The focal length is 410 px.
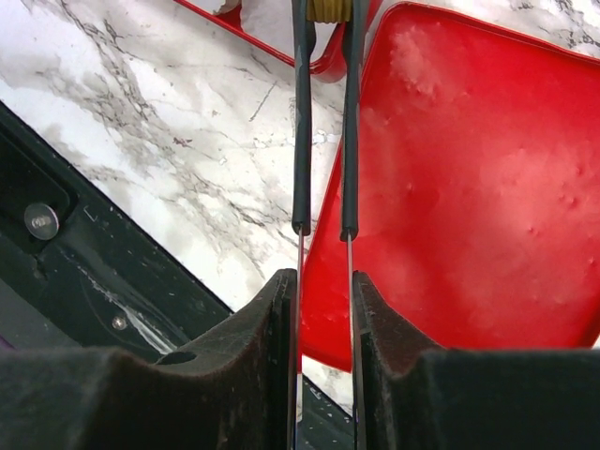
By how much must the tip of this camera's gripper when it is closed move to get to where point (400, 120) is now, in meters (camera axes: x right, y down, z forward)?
(0.055, -0.087, 0.108)

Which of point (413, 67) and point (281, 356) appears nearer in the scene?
point (281, 356)

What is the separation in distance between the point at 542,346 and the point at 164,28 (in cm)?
34.0

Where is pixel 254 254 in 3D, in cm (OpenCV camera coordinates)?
(-3.3, 2.2, 30.9)

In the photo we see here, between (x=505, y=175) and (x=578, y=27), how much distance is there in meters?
0.094

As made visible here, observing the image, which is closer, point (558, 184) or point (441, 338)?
point (558, 184)

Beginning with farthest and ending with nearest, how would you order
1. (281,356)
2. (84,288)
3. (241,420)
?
(84,288), (281,356), (241,420)

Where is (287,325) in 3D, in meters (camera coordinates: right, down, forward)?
(-0.003, 0.026, 0.105)

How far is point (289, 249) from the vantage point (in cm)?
30.1

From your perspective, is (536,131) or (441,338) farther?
(441,338)

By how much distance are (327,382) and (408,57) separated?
0.243 meters

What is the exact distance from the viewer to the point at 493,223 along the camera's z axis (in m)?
0.257

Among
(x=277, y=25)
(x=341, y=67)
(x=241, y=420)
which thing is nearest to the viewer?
(x=241, y=420)

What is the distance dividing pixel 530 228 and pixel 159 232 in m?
0.267

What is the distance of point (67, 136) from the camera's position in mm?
324

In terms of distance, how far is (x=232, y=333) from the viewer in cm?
8.9

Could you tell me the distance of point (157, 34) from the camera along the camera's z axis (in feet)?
0.940

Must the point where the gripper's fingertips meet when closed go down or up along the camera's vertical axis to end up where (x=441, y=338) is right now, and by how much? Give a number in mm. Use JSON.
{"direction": "down", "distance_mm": 63}

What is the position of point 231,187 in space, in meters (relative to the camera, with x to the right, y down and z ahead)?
(-0.049, -0.027, 0.300)

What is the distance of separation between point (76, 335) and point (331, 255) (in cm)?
23.7

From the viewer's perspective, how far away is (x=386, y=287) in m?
0.286

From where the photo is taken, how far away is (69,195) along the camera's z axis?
0.330m

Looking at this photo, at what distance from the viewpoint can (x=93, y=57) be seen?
303 millimetres

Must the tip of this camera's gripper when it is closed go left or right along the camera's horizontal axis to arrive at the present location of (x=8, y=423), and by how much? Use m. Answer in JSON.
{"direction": "left", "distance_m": 0.031}

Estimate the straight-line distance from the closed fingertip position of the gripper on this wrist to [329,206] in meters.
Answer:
0.139

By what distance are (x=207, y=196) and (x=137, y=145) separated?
0.064 m

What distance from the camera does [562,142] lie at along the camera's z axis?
23.6 cm
